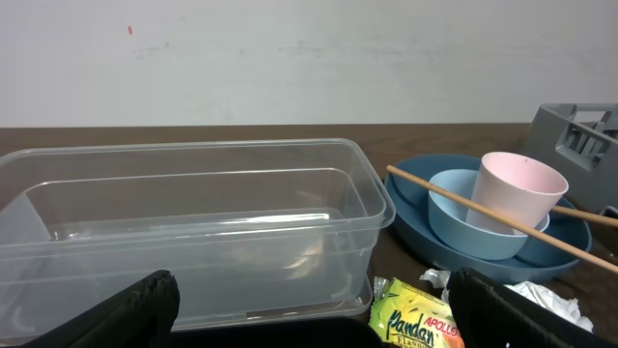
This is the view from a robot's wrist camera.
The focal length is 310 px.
Query: If the pink-white cup were nudged slightly to the left in the image, would the gap between it and the yellow-green snack wrapper in the photo shrink?
Result: yes
Query: Someone named the side of the pink-white cup that the yellow-green snack wrapper is on and got it wrong. Which side did they name, left or right?
Result: right
Query: If the small light-blue bowl near (x=486, y=245) were knocked straight sideways toward the closer of the photo's left and right edges, which edge would it head for, right or left?
Result: right
Query: Suppose the wrist-camera picture is spun 180 degrees. Of the yellow-green snack wrapper or the pink-white cup, which ends up closer to the image's top?
Result: the yellow-green snack wrapper
Query: With y pointing up, when moving the mouse from the yellow-green snack wrapper to the pink-white cup, is the vertical offset positive or negative?
Result: positive
